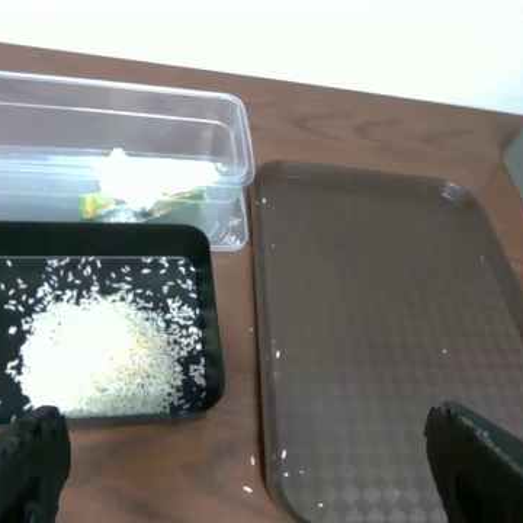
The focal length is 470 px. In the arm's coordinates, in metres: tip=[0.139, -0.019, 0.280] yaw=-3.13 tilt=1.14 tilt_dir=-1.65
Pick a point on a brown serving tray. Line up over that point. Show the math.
Brown serving tray: at (397, 331)
Where the gripper would land: below the image
Offset right in the image ≈ 0.209 m
Offset up in the image ≈ 0.207 m
Image right, in the arm's axes = (cos(yaw), sin(yaw)) = (cos(-3.13), sin(-3.13)) = (-1.000, -0.012)
Image up, in the arm's axes = (-sin(yaw), cos(yaw)) = (0.012, -1.000)
Move = offset right · image right + offset up · image up = 0.209 · (-1.000, -0.012) + 0.207 · (0.012, -1.000) = (-0.207, -0.210) m
Target = tip + move = (0.139, -0.019) + (-0.207, -0.210) = (-0.068, -0.229) m
Distance to move = √((-0.207)² + (-0.210)²) = 0.295 m
Lined up already (within 0.02 m)? 0.295 ≥ 0.02, so no
